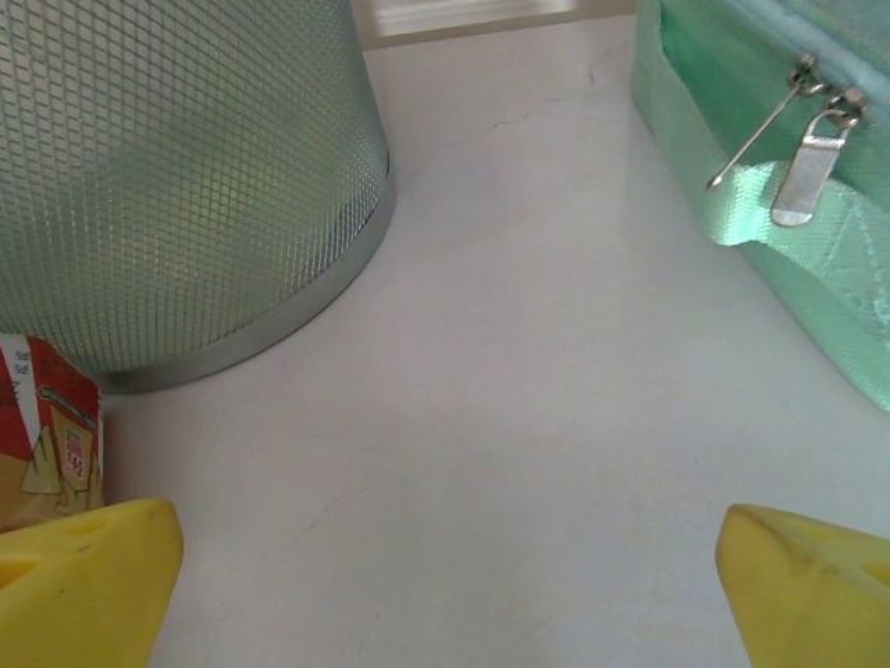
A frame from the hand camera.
Q1. Which side should I shove the flat mint-green zipped box at (x=780, y=169) from, left or right, so it slides out of the frame across the closer side edge?
A1. Left.

Q2. To centre the flat mint-green zipped box at (x=780, y=169) in the photo, should the camera be panned left or right?
A2. Right.

